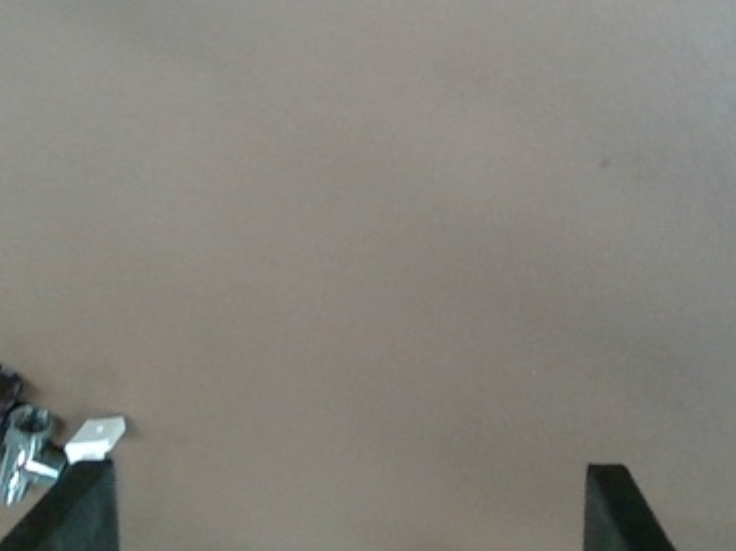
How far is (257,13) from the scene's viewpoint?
0.374 meters

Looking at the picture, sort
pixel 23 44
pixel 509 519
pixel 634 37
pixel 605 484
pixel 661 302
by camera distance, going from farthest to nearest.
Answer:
pixel 509 519
pixel 661 302
pixel 23 44
pixel 634 37
pixel 605 484

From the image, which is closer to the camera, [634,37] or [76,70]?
[634,37]

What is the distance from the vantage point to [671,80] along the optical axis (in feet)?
1.219

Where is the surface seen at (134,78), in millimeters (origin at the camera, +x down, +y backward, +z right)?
(-98, -392, -116)

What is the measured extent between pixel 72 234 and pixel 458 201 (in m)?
0.206

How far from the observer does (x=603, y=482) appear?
0.472 feet

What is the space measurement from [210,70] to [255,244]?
9.4 cm

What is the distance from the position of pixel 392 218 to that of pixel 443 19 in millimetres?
104

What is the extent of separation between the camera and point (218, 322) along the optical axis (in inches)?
17.55

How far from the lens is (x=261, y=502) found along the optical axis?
1.621 ft

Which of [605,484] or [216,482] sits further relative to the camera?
[216,482]

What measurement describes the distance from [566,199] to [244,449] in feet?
0.775

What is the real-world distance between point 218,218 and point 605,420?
243 millimetres

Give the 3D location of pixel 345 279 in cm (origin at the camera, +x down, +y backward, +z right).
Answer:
(0.1, -42.9, -1.2)

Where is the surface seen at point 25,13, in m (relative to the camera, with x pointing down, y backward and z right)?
(-0.128, -0.383, -0.167)

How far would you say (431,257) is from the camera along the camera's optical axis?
16.52 inches

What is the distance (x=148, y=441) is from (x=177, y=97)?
0.683ft

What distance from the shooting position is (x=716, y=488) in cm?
46.6

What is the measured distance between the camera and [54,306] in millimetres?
450

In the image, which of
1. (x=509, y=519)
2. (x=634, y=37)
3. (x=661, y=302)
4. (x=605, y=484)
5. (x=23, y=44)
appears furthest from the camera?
(x=509, y=519)

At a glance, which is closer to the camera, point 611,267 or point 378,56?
point 378,56

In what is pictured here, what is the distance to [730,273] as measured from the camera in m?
0.410
